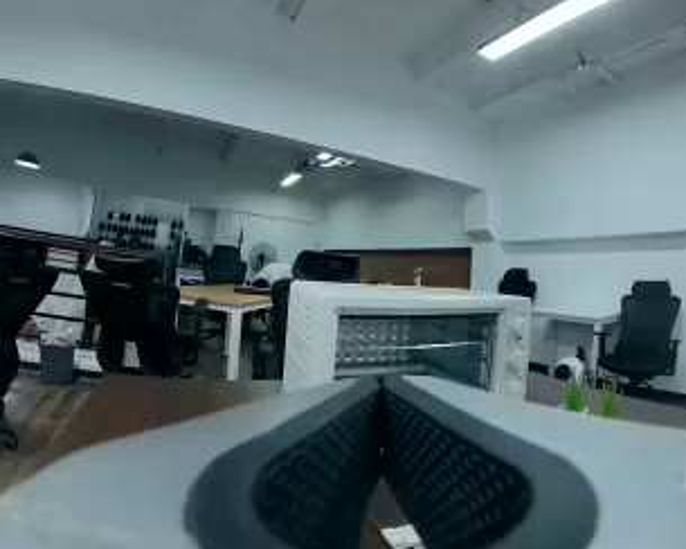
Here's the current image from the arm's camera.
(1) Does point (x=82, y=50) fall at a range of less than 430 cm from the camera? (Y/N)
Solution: Y
